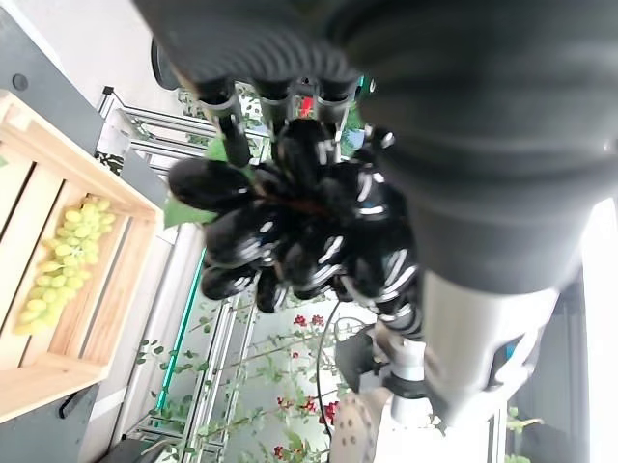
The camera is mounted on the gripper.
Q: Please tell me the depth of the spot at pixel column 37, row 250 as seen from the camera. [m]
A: Around 0.498 m
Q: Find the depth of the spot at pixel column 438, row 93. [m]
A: Around 0.062 m
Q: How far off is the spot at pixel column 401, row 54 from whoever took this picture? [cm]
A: Around 6.3 cm
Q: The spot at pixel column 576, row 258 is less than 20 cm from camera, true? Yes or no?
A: Yes
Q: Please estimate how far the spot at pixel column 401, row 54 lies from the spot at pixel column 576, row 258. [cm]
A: Around 7.4 cm
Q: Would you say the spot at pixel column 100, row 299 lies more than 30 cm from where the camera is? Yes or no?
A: Yes
